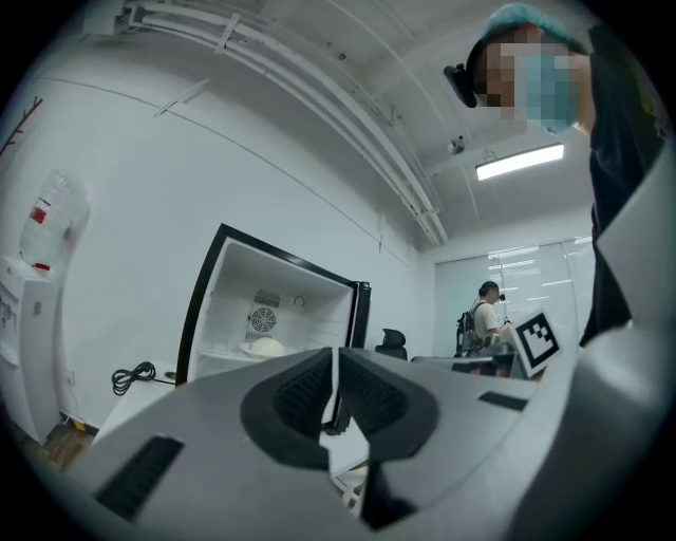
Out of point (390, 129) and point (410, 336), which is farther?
point (410, 336)

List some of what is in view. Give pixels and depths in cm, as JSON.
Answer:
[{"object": "plate", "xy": [247, 349], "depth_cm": 33.8}]

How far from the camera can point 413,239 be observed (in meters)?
2.833

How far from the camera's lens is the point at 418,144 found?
1.676 m

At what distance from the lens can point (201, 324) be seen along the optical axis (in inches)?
8.97

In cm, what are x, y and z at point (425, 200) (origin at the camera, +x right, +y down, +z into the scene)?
(115.6, -89.0, 182.8)

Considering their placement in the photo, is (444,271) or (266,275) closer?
(266,275)

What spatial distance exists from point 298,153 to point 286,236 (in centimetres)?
82.0

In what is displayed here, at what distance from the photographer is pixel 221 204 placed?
0.814 m

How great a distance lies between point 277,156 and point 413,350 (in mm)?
2955

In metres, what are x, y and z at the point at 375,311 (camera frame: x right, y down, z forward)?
(0.430, 0.474, 1.694)

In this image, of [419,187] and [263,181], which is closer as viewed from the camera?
[263,181]

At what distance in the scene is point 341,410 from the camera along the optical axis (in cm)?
36.6

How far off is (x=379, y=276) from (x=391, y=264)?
0.352 m

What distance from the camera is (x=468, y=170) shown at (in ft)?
5.274

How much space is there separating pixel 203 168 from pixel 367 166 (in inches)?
78.64

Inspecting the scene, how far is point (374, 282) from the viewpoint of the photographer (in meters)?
1.759

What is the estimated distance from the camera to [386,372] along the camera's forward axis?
0.067m
